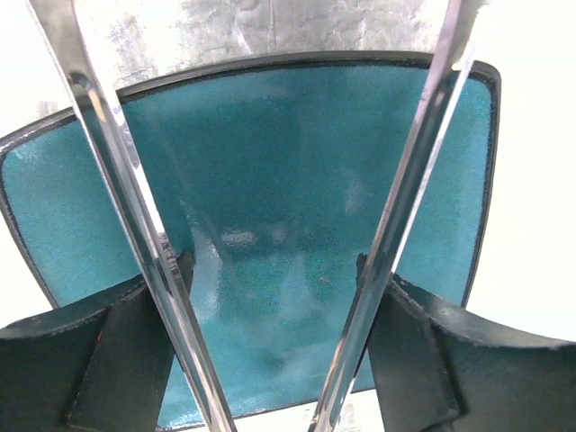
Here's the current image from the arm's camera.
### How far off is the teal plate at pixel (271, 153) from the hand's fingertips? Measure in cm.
approx 4.7 centimetres

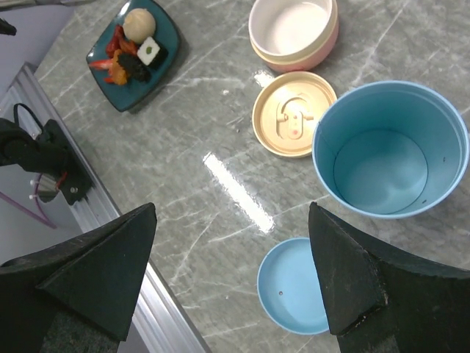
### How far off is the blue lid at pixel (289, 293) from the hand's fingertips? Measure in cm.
approx 26.2 centimetres

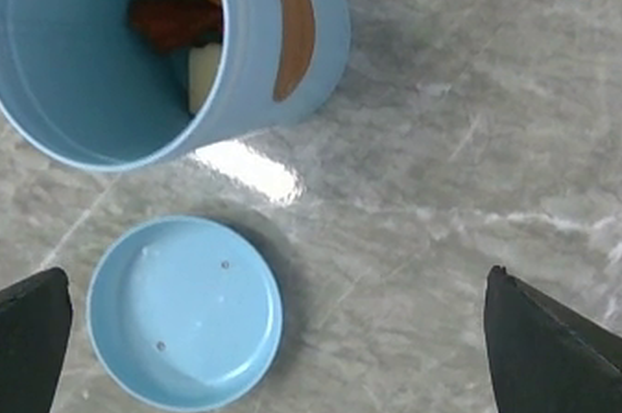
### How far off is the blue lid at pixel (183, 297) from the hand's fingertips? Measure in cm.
approx 29.2 centimetres

